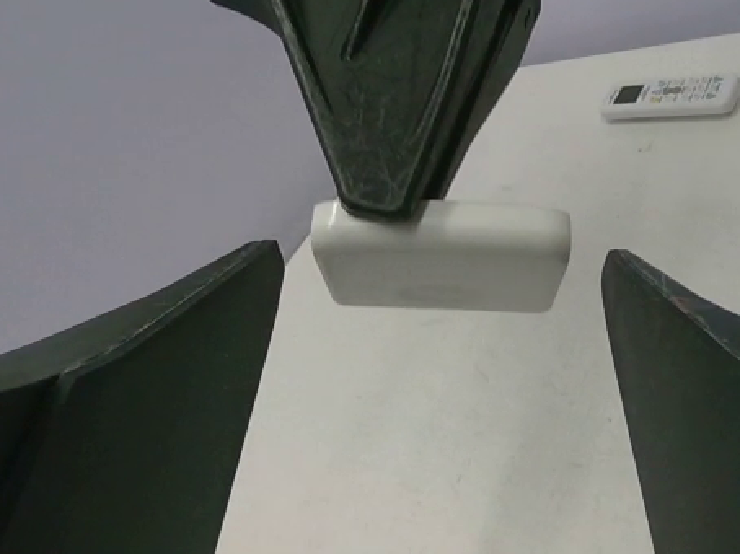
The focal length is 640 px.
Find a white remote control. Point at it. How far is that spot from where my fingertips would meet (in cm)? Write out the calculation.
Where the fingertips would meet: at (438, 262), depth: about 14.9 cm
White remote control: at (708, 95), depth: about 59.3 cm
Ahead = object depth - fingertip depth = 59.3 - 14.9 = 44.4 cm
Right of the fingertips: about 23.6 cm
Down from the fingertips: about -10.3 cm
Distance = sqrt(ahead^2 + right^2 + down^2) = sqrt(44.4^2 + 23.6^2 + (-10.3)^2) = 51.3 cm
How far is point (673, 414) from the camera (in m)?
0.10
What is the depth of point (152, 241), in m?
0.64
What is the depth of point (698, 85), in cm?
61.0
